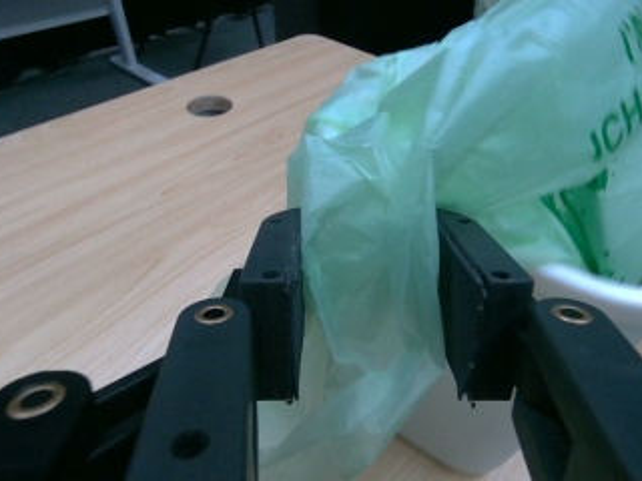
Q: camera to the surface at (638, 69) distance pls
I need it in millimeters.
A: 114
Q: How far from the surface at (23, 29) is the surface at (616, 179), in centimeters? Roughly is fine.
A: 209
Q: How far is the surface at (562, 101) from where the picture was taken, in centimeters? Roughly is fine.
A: 10
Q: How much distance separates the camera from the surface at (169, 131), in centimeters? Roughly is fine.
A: 44
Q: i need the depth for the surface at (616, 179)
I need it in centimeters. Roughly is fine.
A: 12
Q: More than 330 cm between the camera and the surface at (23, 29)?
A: no
